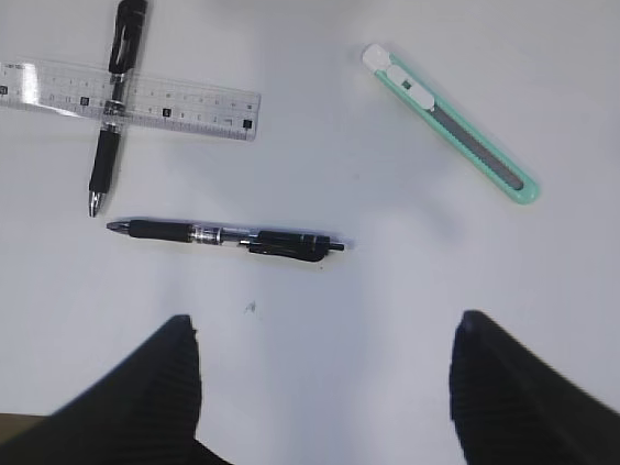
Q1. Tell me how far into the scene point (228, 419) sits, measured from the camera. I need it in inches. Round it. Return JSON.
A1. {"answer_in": 13}

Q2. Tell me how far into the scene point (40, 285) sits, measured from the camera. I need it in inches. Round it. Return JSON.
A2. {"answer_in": 14}

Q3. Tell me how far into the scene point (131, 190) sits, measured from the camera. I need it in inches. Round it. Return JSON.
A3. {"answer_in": 14}

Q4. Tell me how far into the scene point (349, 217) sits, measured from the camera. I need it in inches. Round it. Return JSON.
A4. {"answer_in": 13}

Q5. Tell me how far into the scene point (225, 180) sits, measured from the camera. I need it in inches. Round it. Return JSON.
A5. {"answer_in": 13}

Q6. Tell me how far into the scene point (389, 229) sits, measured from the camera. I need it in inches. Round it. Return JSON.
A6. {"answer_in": 13}

